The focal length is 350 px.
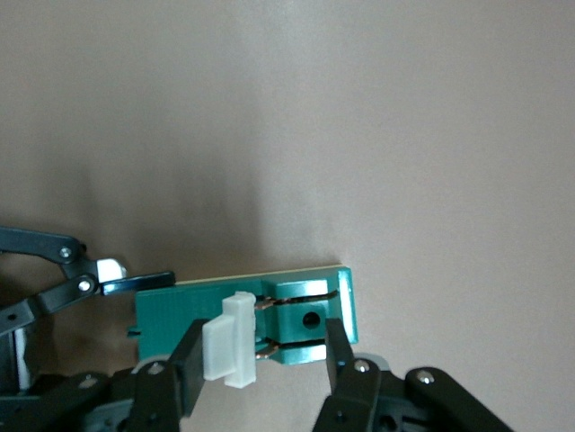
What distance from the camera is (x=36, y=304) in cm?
15.9

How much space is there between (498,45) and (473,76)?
1.19 inches

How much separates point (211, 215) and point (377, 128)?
0.399 ft

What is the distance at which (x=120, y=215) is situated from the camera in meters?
0.208

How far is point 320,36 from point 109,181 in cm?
16.3

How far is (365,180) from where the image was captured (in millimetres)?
226

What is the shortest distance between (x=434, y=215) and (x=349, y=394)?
159 mm

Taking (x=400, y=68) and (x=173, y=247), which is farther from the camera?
(x=400, y=68)

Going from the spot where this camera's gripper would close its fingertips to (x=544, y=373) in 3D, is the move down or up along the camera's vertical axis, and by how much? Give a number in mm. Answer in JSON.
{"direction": "down", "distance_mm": 45}

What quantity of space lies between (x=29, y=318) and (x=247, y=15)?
20.9cm

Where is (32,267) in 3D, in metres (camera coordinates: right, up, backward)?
(-0.149, -0.029, -0.199)

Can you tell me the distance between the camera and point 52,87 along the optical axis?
0.208 meters

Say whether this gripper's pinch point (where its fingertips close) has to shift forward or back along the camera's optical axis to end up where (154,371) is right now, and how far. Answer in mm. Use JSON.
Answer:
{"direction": "back", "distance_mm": 47}

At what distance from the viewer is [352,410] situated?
0.294 feet

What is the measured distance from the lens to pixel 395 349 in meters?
0.222

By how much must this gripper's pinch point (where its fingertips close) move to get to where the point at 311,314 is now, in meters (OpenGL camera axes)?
(0.022, 0.010, -0.013)

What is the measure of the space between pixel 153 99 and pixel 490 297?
0.253 m

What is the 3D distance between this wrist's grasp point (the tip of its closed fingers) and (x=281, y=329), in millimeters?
11

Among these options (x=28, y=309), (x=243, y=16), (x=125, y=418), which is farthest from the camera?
(x=243, y=16)

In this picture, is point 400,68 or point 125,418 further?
point 400,68

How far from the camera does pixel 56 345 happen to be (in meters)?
0.198

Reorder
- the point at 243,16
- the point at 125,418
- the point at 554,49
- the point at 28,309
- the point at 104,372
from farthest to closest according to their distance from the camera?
1. the point at 554,49
2. the point at 243,16
3. the point at 104,372
4. the point at 28,309
5. the point at 125,418

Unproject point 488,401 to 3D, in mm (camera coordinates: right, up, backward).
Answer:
(131, -121, -227)

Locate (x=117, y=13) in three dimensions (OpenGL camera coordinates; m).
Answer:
(-0.108, 0.127, -0.215)

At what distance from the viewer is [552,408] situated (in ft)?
0.758

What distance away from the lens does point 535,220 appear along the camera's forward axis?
9.33 inches

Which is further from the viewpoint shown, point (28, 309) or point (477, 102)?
point (477, 102)
